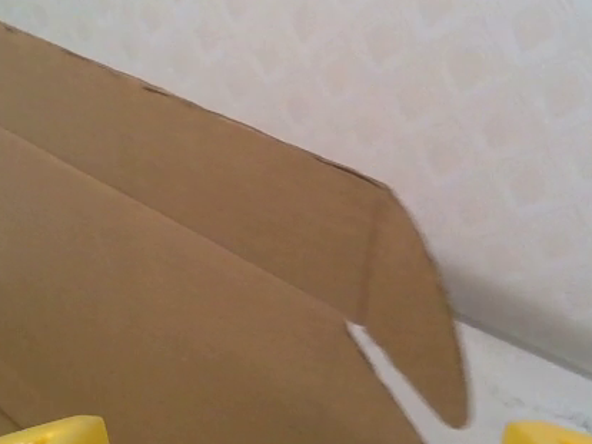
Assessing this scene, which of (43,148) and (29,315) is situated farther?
(29,315)

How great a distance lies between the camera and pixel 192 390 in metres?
0.21

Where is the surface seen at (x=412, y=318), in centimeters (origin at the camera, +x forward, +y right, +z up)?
(12.9, 2.7, -2.2)

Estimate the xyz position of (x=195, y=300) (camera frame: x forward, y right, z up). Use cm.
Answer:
(18.6, -3.3, -2.6)

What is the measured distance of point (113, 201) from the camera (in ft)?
0.62

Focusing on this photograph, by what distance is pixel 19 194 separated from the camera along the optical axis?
22.6cm

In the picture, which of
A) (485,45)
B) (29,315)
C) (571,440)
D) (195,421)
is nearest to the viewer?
(571,440)

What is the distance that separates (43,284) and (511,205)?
0.32m

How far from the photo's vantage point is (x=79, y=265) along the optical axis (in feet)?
0.73

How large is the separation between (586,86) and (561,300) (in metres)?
0.17

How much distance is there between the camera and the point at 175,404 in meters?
0.22

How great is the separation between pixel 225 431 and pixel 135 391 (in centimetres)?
5.2

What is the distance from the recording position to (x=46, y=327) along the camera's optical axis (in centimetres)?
26.5

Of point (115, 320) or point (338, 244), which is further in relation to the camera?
point (115, 320)

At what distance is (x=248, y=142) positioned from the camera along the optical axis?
0.14 m

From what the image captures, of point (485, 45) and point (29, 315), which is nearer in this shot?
point (29, 315)

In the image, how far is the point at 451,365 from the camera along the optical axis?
12.3cm

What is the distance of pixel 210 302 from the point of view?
181 millimetres

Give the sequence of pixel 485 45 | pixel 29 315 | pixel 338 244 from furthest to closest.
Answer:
pixel 485 45 → pixel 29 315 → pixel 338 244

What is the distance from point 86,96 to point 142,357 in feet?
0.34

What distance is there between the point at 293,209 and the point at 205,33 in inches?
15.11

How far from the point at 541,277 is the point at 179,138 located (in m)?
0.35

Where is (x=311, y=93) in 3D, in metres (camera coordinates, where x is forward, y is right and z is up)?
(0.455, 0.012, 0.103)
